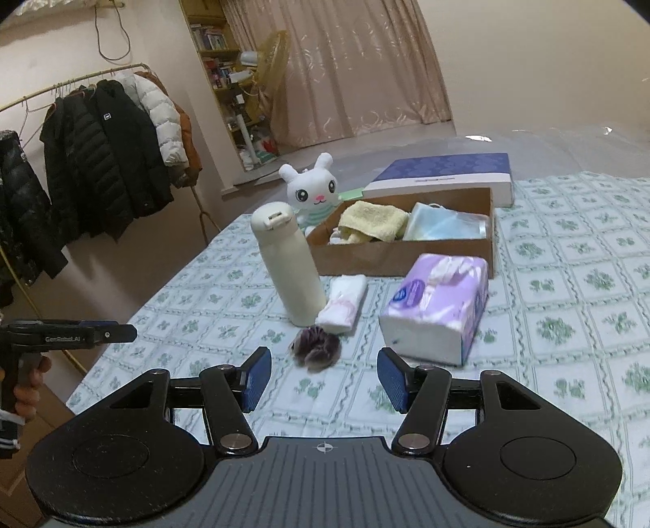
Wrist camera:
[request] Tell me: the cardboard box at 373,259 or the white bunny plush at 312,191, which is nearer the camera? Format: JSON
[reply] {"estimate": "cardboard box"}
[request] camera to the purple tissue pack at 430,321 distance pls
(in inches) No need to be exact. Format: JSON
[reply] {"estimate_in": 12}
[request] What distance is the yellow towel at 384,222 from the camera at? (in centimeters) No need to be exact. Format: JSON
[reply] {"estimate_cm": 54}
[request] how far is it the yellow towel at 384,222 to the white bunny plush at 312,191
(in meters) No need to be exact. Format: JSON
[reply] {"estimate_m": 0.20}
